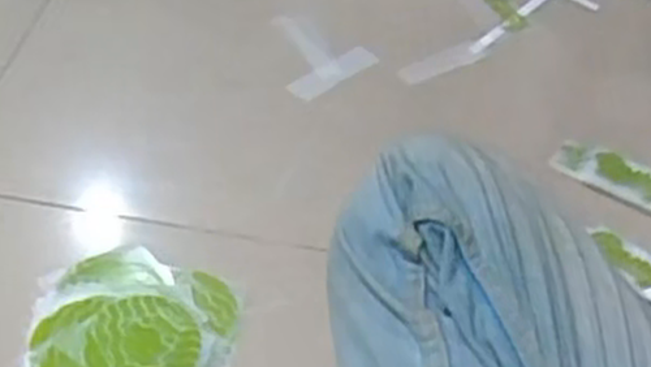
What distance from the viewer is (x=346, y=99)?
0.838 metres

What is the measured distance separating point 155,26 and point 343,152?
0.980 ft

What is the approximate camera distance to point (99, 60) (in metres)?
0.899

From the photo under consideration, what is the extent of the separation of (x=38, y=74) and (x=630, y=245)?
0.484m

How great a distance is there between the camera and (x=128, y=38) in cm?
92.8

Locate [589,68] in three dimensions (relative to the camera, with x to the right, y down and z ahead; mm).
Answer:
(238, -104, 929)

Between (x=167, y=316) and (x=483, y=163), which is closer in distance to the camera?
(x=483, y=163)

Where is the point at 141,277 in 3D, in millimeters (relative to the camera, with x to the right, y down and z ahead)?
(-118, 61, 669)

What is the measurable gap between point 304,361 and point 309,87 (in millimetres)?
291

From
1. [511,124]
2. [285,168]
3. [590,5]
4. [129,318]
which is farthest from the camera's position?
[590,5]

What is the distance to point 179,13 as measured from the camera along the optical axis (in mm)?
1017

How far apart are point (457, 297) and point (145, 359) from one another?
0.692 ft

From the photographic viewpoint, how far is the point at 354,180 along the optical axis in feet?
2.525

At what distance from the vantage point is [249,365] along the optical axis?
62.2 centimetres

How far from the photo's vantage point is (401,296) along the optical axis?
0.513 metres

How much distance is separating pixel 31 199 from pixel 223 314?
0.556 feet

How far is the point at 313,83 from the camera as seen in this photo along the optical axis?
851 mm

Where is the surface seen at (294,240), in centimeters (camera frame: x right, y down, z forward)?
(-2.1, 3.9, 72.0)

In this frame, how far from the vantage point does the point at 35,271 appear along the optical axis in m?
0.673

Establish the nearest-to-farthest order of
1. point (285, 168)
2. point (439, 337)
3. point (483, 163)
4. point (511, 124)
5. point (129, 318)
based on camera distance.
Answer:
point (439, 337) → point (483, 163) → point (129, 318) → point (285, 168) → point (511, 124)

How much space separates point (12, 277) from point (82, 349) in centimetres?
8.8

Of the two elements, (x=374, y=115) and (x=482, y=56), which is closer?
(x=374, y=115)
